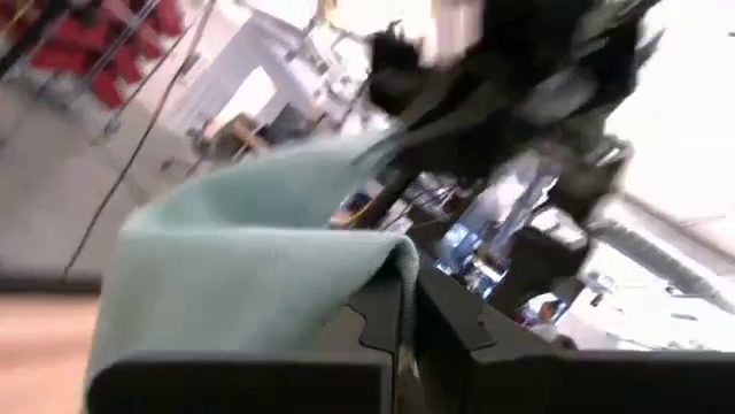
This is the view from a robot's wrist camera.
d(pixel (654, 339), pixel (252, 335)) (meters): 4.5
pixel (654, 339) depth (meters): 3.5
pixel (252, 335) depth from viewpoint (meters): 0.1
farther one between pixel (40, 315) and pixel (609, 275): pixel (609, 275)
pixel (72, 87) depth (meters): 2.4
